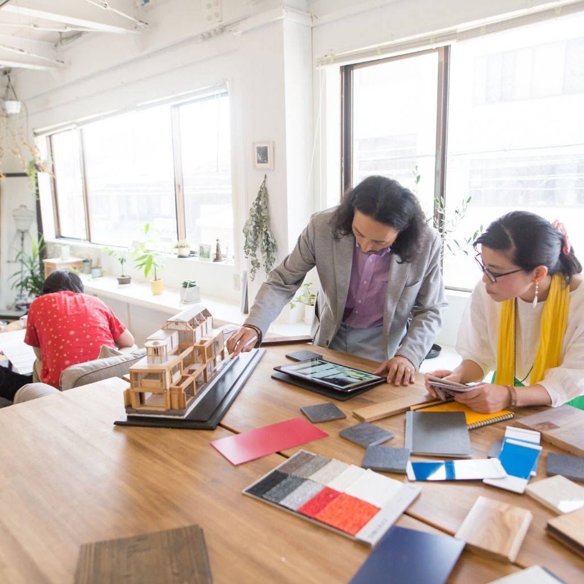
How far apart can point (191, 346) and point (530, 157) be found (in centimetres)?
240

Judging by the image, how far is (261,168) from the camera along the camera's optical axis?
147 inches

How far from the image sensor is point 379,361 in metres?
2.09

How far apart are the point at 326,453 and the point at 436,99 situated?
2710 millimetres

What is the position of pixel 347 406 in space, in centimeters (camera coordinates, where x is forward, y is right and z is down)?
(151, 16, 33)

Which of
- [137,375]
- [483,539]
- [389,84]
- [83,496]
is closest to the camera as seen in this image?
[483,539]

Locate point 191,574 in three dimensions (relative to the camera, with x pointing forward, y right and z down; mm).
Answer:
(851, -163, 457)

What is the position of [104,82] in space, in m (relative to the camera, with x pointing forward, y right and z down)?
(5.33, -1.88, -2.10)

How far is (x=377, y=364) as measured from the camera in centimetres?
186

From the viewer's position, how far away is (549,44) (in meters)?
2.87

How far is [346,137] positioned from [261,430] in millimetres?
2846

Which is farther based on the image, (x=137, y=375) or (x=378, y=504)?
(x=137, y=375)

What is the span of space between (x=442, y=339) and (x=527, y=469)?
2349mm

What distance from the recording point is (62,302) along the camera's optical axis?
290 centimetres

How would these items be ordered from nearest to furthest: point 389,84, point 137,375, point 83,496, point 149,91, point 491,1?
point 83,496
point 137,375
point 491,1
point 389,84
point 149,91

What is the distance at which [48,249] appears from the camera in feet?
22.9

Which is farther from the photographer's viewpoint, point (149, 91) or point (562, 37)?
point (149, 91)

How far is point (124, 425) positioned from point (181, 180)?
3777mm

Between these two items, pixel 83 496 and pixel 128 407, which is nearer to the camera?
pixel 83 496

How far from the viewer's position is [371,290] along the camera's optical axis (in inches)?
81.0

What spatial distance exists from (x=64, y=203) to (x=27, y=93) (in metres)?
1.41

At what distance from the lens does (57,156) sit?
674 centimetres

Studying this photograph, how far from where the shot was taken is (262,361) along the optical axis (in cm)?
192
